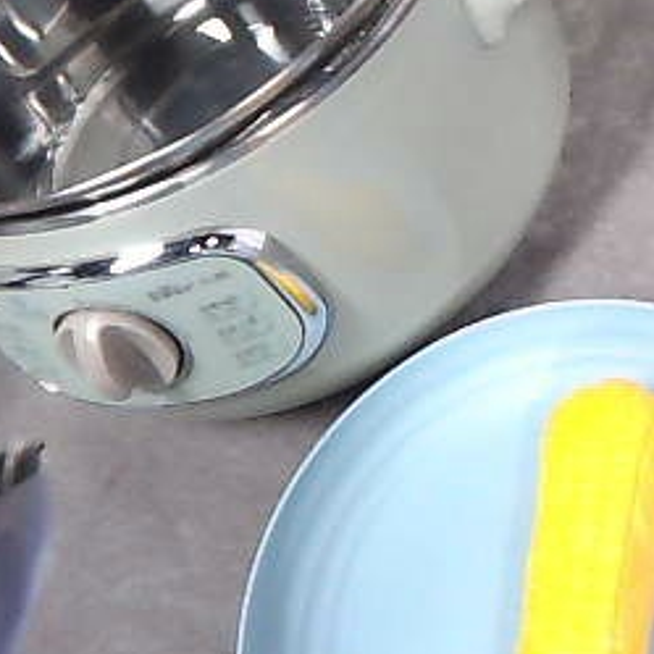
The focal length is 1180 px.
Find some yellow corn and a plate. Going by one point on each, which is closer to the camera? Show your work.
Yellow corn: pixel (613, 447), depth ≈ 34.6 cm
Plate: pixel (384, 587), depth ≈ 38.2 cm
Compare the depths: 34.6 < 38.2
Closer to the camera: yellow corn
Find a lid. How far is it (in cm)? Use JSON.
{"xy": [74, 61], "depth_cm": 49.2}
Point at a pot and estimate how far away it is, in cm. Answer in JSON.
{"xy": [221, 127], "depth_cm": 33.6}
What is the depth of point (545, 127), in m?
0.426
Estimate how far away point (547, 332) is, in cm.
40.3
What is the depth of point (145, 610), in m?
0.415
